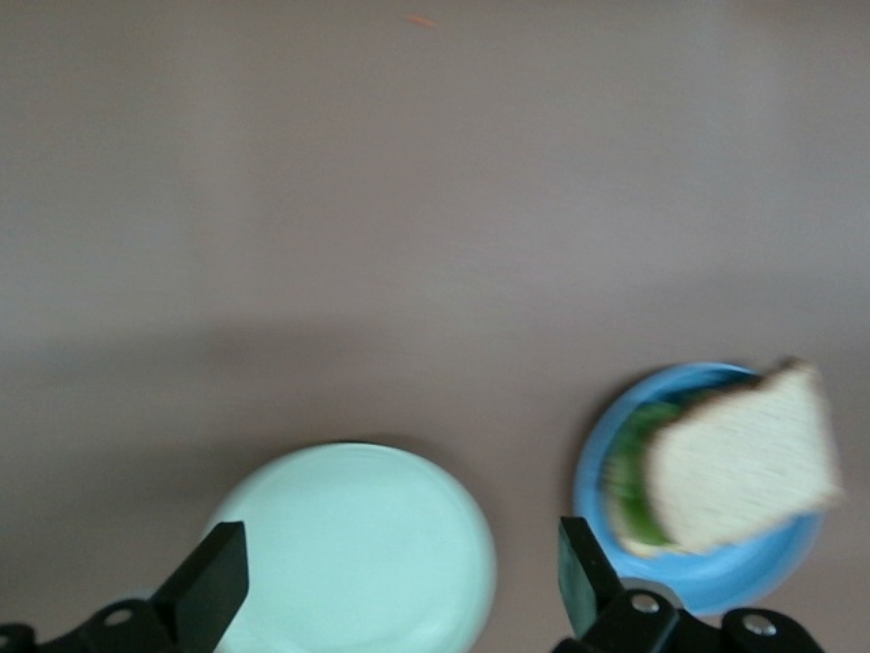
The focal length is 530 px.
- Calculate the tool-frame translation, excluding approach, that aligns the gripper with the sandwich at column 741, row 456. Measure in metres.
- right 0.229 meters / down 0.046 meters
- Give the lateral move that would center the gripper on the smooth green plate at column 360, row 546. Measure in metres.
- left 0.048 meters
